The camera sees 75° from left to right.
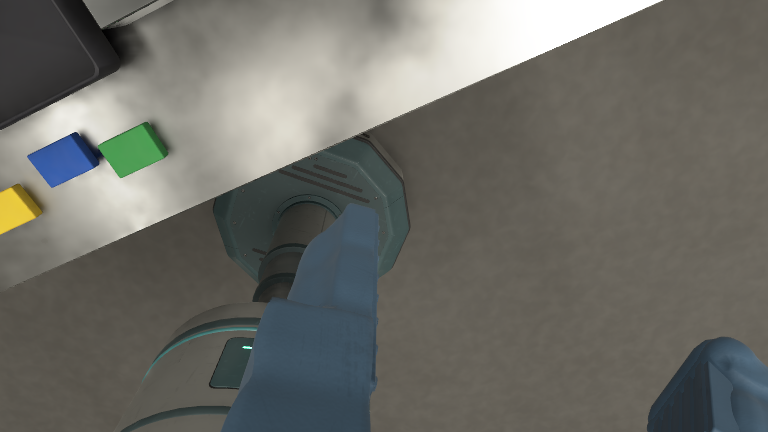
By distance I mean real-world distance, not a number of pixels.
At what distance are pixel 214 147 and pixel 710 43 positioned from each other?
1.372 meters

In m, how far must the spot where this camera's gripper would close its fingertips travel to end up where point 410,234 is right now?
1.421

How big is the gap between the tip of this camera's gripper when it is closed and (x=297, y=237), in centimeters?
98.5

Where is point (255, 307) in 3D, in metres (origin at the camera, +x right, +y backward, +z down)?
(-0.185, -0.728, 0.132)

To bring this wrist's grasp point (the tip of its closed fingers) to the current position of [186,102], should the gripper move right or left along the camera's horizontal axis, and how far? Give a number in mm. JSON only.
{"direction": "left", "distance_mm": 187}

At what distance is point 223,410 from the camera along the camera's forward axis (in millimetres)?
553

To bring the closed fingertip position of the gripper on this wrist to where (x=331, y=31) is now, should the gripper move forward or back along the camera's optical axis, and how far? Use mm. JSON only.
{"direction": "forward", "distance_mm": 313}

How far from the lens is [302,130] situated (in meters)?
0.503

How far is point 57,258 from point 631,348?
176.8 centimetres

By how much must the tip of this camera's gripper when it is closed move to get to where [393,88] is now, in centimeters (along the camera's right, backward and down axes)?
(1.4, -33.5, -13.5)

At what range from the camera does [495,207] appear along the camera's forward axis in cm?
152.9

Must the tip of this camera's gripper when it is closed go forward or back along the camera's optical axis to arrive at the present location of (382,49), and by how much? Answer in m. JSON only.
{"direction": "forward", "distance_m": 0.320}

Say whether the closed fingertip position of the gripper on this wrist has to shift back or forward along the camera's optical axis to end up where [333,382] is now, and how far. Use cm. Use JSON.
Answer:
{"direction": "back", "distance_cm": 7.2}

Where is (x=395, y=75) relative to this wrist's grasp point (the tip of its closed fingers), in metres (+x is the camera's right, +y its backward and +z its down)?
(0.016, -0.330, -0.146)

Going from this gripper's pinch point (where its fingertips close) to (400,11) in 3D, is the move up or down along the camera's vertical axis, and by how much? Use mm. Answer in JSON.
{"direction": "up", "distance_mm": 197}

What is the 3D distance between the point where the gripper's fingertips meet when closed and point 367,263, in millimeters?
36

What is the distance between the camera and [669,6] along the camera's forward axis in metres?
1.289

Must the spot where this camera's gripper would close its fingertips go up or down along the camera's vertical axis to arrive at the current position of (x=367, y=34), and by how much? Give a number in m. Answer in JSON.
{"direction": "up", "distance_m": 0.179}

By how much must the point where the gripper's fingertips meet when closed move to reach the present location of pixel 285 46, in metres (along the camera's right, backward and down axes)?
(-0.086, -0.318, -0.170)

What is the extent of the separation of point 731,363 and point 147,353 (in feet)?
6.320
